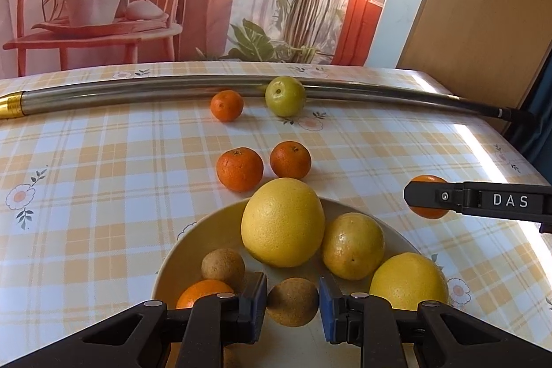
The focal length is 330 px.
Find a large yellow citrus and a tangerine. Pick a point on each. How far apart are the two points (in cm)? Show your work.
Large yellow citrus: pixel (283, 217), depth ~ 20.1 cm
Tangerine: pixel (239, 167), depth ~ 26.2 cm
Difference in the image plane ~ 5.2 cm
Depth difference = 26.2 - 20.1 = 6.1 cm
Distance = sqrt(difference in the image plane**2 + depth difference**2) = sqrt(5.2**2 + 6.1**2) = 8.0 cm
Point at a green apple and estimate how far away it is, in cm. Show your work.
Position in the image: (286, 98)
Opposite edges: (271, 81), (300, 111)
Size in pixels = sqrt((300 - 271)**2 + (111 - 81)**2) = 42 px
True size ~ 4.8 cm
Distance = focal length * true size / size in pixels = 330 * 4.8 / 42 = 37.7 cm
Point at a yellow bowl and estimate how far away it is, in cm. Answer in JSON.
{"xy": [283, 348], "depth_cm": 19.0}
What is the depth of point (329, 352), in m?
0.193
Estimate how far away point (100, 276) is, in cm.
19.6
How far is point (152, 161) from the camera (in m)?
0.284
